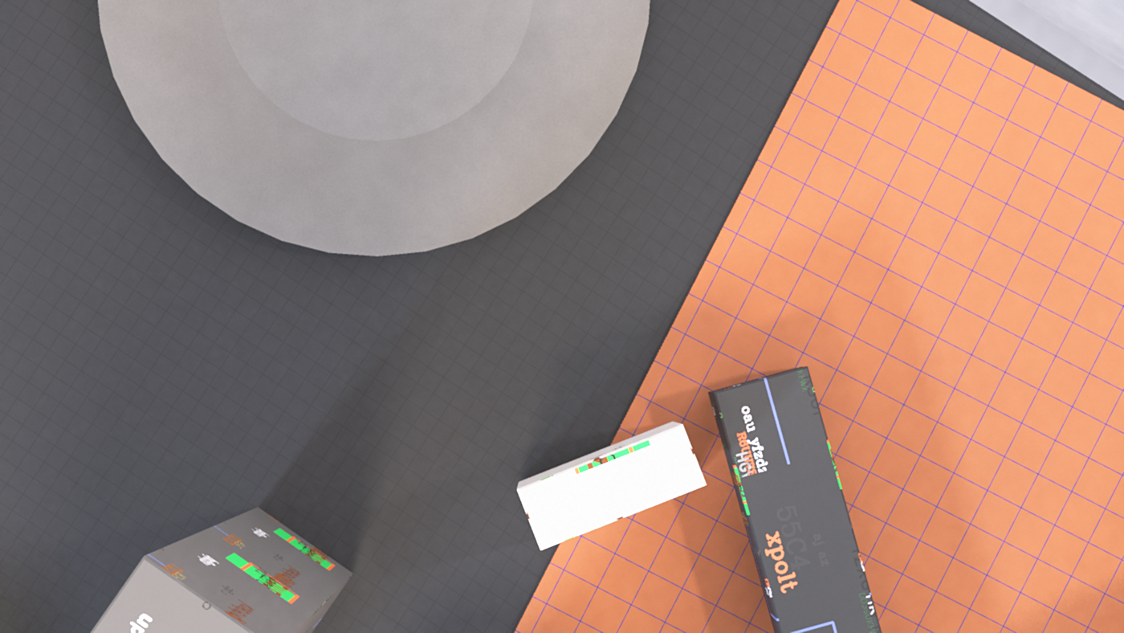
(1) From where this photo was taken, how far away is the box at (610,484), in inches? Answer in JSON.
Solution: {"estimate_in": 37.1}
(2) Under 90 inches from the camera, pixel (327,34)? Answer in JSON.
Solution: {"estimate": true}
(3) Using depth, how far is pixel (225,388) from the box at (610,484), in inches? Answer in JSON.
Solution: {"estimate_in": 7.5}
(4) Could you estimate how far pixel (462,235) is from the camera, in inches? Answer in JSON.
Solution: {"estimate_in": 39.6}
